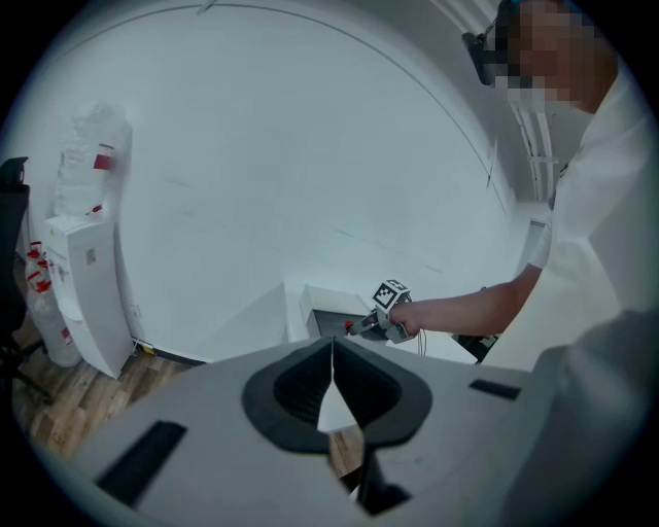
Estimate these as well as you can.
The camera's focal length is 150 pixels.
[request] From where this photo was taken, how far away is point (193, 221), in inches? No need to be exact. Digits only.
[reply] 19
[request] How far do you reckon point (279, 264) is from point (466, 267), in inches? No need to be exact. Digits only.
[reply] 65
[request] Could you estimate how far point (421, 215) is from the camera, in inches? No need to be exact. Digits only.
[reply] 33
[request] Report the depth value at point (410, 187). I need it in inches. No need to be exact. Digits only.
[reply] 29
